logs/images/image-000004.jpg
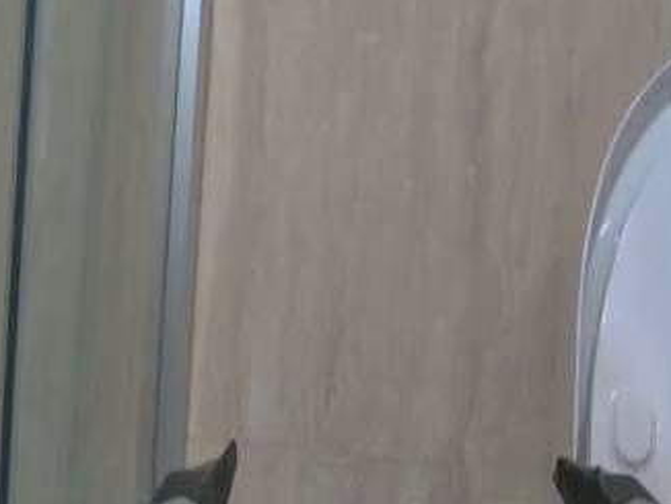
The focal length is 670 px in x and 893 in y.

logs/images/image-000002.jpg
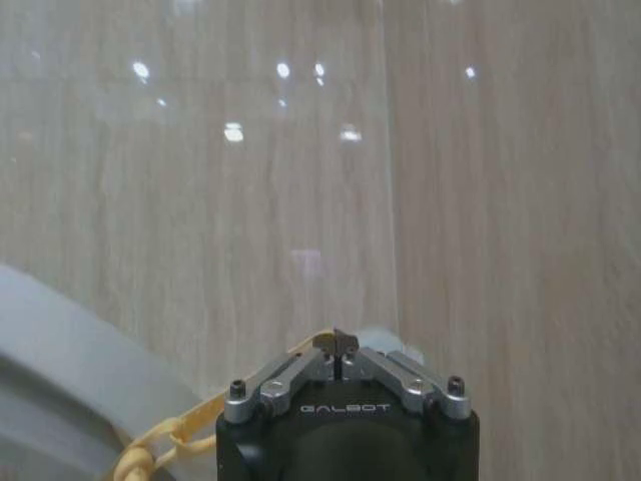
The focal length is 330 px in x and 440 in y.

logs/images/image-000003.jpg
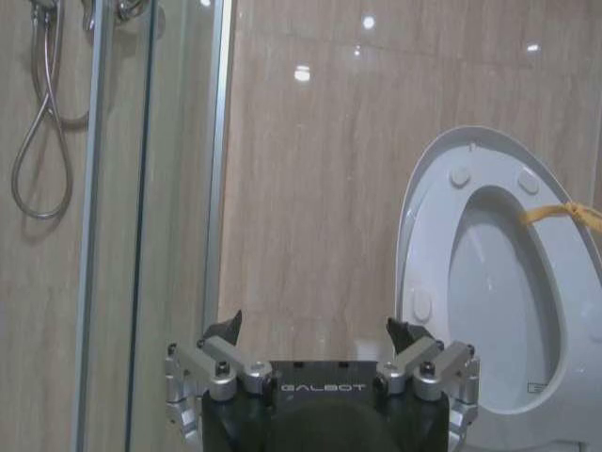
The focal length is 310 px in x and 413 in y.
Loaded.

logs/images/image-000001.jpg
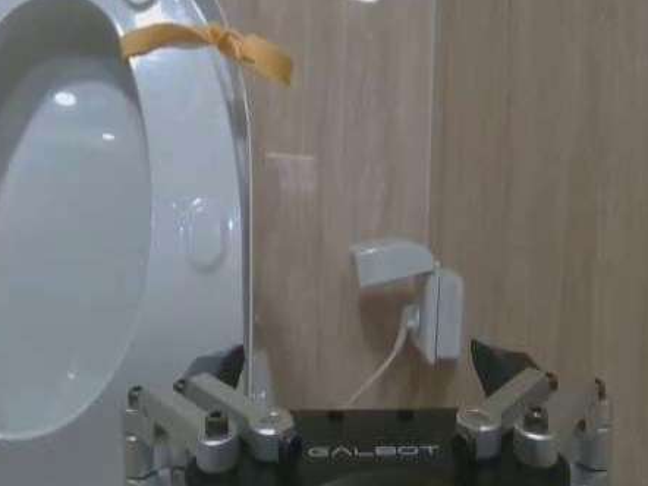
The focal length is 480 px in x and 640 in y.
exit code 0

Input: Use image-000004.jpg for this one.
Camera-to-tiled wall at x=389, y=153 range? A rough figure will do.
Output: 857 millimetres.
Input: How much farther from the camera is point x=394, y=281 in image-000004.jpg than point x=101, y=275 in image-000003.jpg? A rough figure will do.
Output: 464 millimetres.
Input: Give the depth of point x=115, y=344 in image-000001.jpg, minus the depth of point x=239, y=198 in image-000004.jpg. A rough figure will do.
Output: -393 millimetres.
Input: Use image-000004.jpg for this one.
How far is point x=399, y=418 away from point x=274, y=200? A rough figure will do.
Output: 261 millimetres.
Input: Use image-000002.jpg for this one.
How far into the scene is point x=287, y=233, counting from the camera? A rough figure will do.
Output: 749 millimetres.
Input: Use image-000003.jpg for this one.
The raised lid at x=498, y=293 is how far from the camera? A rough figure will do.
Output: 587 millimetres.
